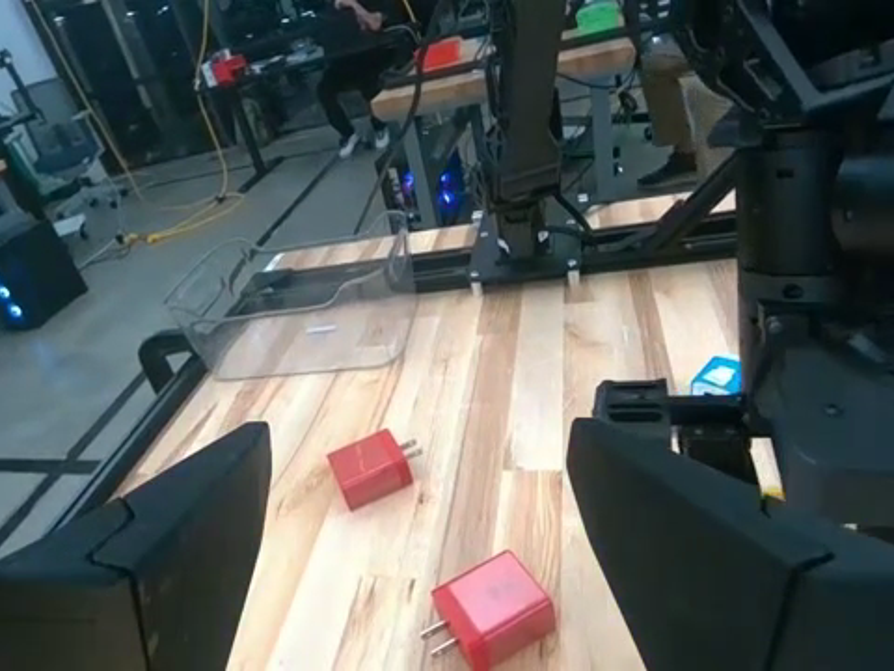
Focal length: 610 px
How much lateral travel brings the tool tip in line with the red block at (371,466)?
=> 12 millimeters left.
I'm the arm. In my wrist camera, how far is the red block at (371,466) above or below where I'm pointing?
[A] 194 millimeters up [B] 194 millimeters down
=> B
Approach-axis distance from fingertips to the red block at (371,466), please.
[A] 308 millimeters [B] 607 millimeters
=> A
